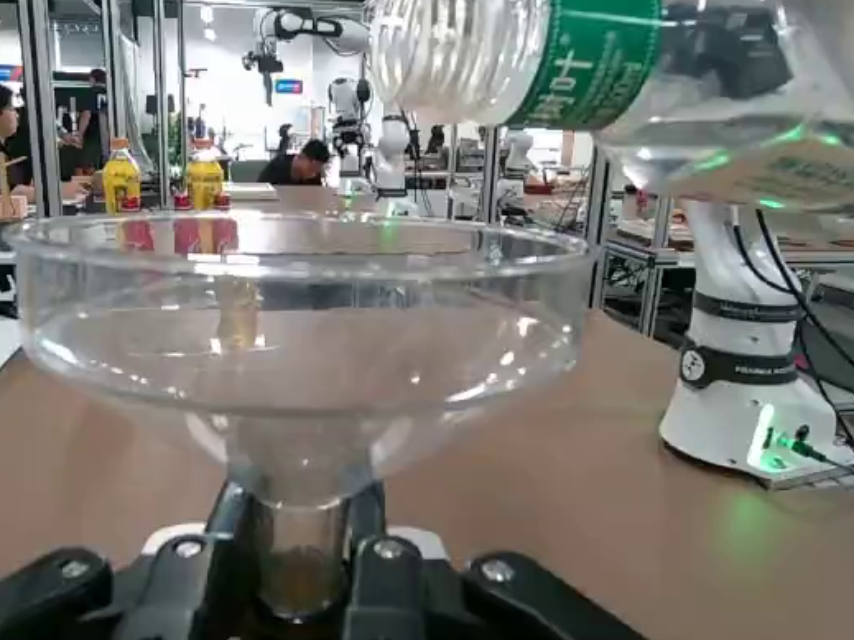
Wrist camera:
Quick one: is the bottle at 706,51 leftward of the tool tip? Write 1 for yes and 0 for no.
0
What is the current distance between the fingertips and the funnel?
69 mm in a straight line.
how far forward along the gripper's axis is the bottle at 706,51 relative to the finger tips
Approx. 89 mm.
